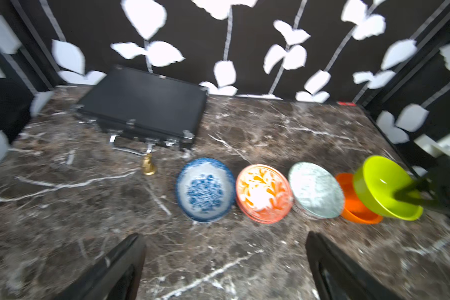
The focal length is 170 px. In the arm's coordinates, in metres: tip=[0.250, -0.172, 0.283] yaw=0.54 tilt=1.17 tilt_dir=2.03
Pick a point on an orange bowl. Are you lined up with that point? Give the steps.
Orange bowl: at (263, 191)
Where the gripper would land if lowered vertically: (199, 277)
Offset right in the image ≈ 0.133 m
Offset up in the image ≈ 0.150 m
Image right, in the arm's axes = (cos(yaw), sin(yaw)) = (cos(0.54), sin(0.54)) = (0.858, 0.514)
Image up, in the arm's axes = (-sin(yaw), cos(yaw)) = (-0.514, 0.858)
Move = offset right × image right + offset up × image up = 0.133 × (0.858, 0.514) + 0.150 × (-0.514, 0.858) = (0.037, 0.197) m
Target = tip + move = (0.250, -0.172) + (0.037, 0.197) = (0.287, 0.025) m
Length of the move = √(0.037² + 0.197²) = 0.200 m
Lined up (within 0.02 m)? 0.200 ≥ 0.02, so no
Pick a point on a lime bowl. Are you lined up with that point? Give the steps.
Lime bowl: at (380, 177)
Where the gripper would land if lowered vertically: (199, 277)
Offset right in the image ≈ 0.355 m
Offset up in the image ≈ 0.150 m
Image right, in the arm's axes = (cos(yaw), sin(yaw)) = (cos(0.54), sin(0.54)) = (0.858, 0.514)
Image up, in the arm's axes = (-sin(yaw), cos(yaw)) = (-0.514, 0.858)
Move = offset right × image right + offset up × image up = 0.355 × (0.858, 0.514) + 0.150 × (-0.514, 0.858) = (0.227, 0.311) m
Target = tip + move = (0.250, -0.172) + (0.227, 0.311) = (0.477, 0.139) m
Length of the move = √(0.227² + 0.311²) = 0.385 m
Lined up (within 0.02 m)? 0.385 ≥ 0.02, so no
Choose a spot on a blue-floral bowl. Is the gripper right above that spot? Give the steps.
Blue-floral bowl: at (205, 181)
Where the gripper would land if lowered vertically: (199, 277)
Offset right in the image ≈ -0.003 m
Offset up in the image ≈ 0.159 m
Image right, in the arm's axes = (cos(yaw), sin(yaw)) = (cos(0.54), sin(0.54)) = (0.858, 0.514)
Image up, in the arm's axes = (-sin(yaw), cos(yaw)) = (-0.514, 0.858)
Move = offset right × image right + offset up × image up = -0.003 × (0.858, 0.514) + 0.159 × (-0.514, 0.858) = (-0.084, 0.135) m
Target = tip + move = (0.250, -0.172) + (-0.084, 0.135) = (0.166, -0.037) m
Length of the move = √((-0.084)² + 0.135²) = 0.159 m
Lined up (within 0.02 m)? 0.159 ≥ 0.02, so no
